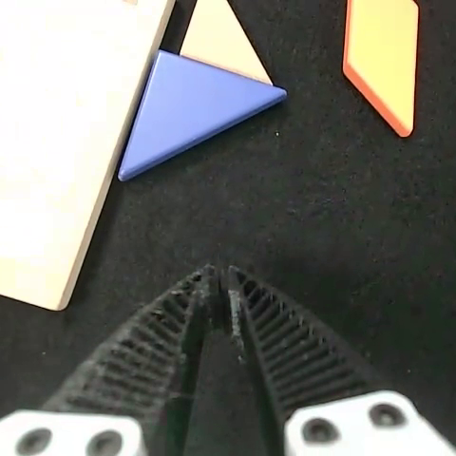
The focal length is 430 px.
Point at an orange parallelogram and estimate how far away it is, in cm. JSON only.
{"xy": [384, 57], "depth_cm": 16.2}
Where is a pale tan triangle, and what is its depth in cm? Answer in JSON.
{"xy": [221, 43], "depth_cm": 15.4}
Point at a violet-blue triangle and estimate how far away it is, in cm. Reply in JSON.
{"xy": [192, 108], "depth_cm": 15.1}
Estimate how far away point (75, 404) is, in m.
0.081
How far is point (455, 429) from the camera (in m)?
0.159
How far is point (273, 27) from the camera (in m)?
0.164
